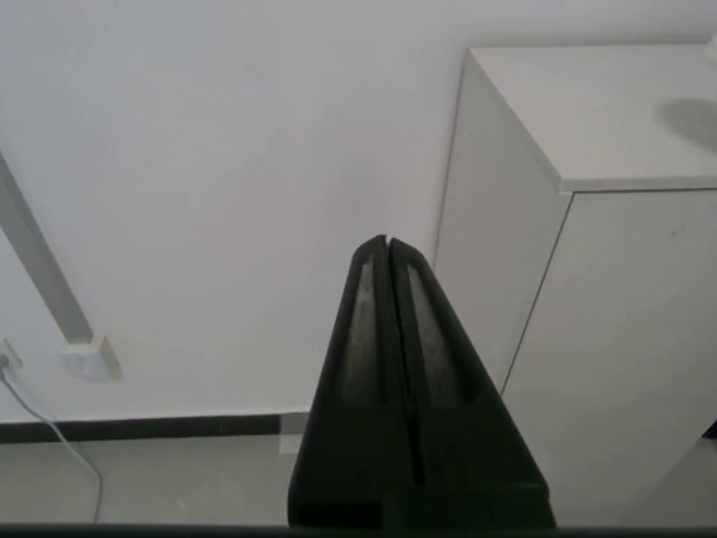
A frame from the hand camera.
distance from camera to pixel (441, 233), in inches? Round it. Write numbers in words.
Answer:
twenty-four inches
Calculate the distance from the cabinet at (649, 299) to pixel (602, 215). Answer in inches. Round it. Write numbers in words.
Answer:
four inches
What's the distance to the cabinet at (649, 299) from the camera position, in inches? Round it. Write numbers in words.
Answer:
fourteen inches
Is the gap between the camera and pixel (602, 215) smaller than 20 inches? Return a boolean.
Answer:
true
How far does the camera sit from pixel (678, 118), in inches? Round it. Write numbers in words.
Answer:
fourteen inches
Give me the range from the camera to pixel (191, 39). Answer in inches. Round it. Write numbers in words.
Answer:
eighteen inches
From where the camera is, is pixel (569, 422) the more distant one compared to pixel (196, 446)? Return a boolean.
Answer:
false
What's the distance from my viewpoint to pixel (178, 129), in inches? Round it. Write numbers in words.
Answer:
twenty inches
